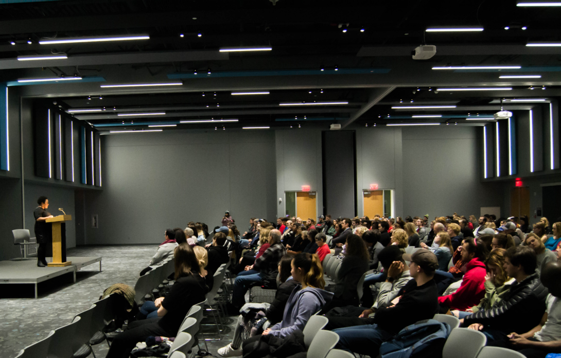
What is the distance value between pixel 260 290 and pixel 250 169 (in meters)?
13.2

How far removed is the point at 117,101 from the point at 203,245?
24.8 ft

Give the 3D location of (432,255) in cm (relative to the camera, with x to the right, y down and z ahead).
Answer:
(109, 55, 285)

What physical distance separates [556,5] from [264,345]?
6.83 m

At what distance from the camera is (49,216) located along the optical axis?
823cm

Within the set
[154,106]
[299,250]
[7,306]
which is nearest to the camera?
[7,306]

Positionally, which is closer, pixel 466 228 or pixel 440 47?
pixel 466 228

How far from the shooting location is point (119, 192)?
17.8 meters

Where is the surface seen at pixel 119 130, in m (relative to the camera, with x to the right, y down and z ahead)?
(-6.83, -2.07, 16.84)

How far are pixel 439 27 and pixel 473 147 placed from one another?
12.5m

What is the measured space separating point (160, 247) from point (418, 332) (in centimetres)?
491

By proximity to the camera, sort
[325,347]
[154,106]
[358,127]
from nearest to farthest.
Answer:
1. [325,347]
2. [154,106]
3. [358,127]

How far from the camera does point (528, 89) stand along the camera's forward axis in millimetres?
12383

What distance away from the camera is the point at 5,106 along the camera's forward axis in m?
10.6

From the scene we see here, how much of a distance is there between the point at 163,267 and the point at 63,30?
4.76 m

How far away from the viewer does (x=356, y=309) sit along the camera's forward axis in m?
3.79

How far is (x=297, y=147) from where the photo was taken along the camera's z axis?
17219 mm

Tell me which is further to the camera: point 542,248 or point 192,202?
point 192,202

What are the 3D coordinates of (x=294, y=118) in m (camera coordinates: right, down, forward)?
(0.57, -2.45, 15.96)

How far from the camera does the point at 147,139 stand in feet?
59.0

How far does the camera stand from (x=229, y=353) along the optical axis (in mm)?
3354

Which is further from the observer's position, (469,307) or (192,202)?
(192,202)

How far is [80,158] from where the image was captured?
15.5 metres
